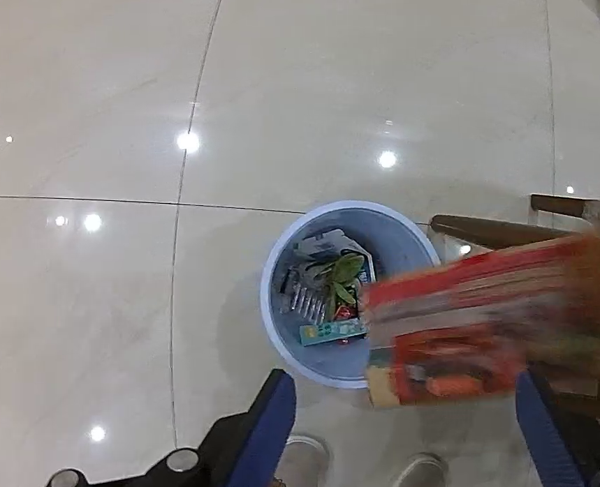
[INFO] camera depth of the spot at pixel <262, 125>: 79.3 cm
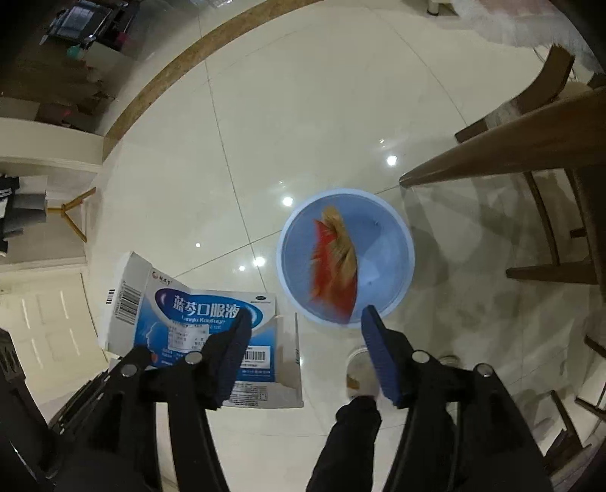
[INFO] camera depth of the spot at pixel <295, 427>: 75.4 cm
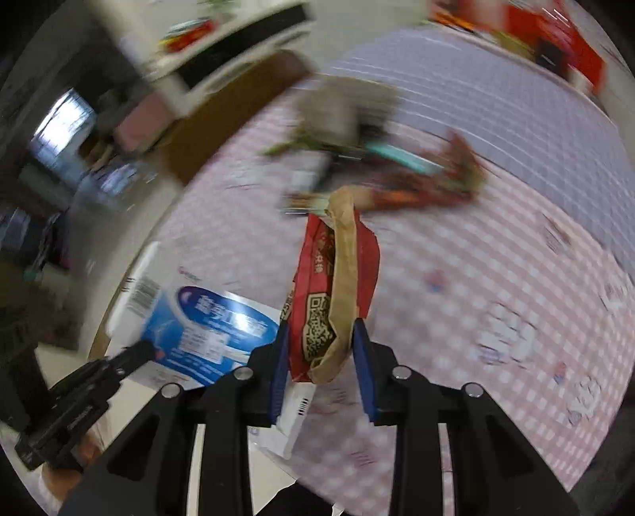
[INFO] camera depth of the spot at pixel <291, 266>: 29.1 cm
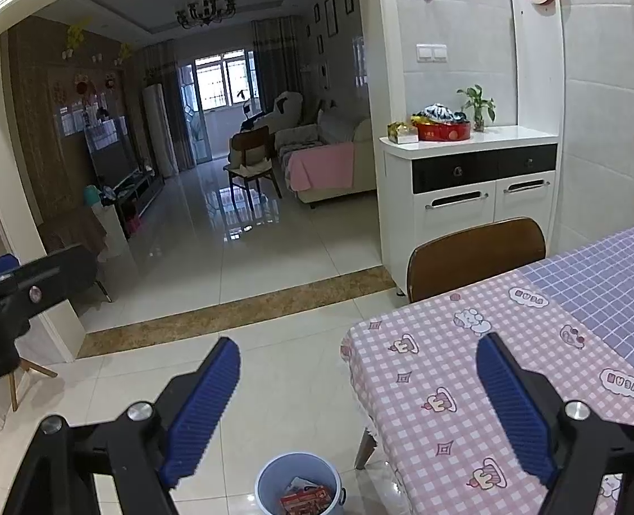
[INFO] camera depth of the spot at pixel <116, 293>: 239.8 cm
